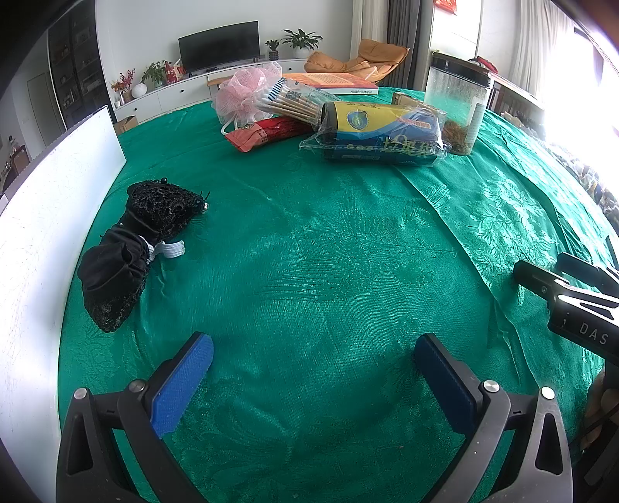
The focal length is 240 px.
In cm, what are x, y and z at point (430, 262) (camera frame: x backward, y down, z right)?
(-14.4, -0.4, 7.9)

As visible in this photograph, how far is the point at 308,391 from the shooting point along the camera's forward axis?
3.97 inches

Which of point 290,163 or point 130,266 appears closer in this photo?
point 130,266

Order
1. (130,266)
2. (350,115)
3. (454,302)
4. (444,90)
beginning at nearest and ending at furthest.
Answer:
1. (130,266)
2. (454,302)
3. (350,115)
4. (444,90)

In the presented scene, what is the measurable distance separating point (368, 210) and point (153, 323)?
16.6 centimetres

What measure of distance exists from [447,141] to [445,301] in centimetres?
23.6

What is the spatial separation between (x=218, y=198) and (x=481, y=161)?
12.85 inches

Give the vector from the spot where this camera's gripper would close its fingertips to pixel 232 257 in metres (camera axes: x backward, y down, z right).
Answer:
(-0.015, -0.041, -0.050)

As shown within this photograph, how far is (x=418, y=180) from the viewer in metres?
0.199

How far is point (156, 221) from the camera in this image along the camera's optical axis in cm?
12.9

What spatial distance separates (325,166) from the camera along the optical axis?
0.207 metres

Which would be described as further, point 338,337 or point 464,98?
point 464,98

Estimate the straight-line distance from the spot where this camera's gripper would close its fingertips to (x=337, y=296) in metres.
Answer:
0.024

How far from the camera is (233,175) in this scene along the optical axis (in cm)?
20.0

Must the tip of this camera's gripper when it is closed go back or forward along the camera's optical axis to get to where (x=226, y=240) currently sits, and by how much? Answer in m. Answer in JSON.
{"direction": "forward", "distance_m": 0.024}

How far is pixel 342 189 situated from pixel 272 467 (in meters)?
0.191

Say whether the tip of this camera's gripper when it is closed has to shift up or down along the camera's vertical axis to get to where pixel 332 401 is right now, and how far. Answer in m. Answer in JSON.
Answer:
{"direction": "down", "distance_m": 0.027}

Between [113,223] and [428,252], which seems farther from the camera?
[113,223]

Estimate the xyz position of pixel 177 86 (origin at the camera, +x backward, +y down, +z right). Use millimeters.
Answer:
(-1916, -2204, -1628)

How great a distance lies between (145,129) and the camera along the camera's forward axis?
0.333 meters

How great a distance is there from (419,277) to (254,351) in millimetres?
105

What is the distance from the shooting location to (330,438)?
0.088 m

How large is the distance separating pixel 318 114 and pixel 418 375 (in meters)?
0.249

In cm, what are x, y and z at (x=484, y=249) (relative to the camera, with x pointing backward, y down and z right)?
(-15.2, -1.5, 13.5)

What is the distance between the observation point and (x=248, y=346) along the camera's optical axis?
0.372 ft

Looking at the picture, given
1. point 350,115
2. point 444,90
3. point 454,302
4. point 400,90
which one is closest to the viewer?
point 454,302

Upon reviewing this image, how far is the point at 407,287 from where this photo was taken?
13.3 cm
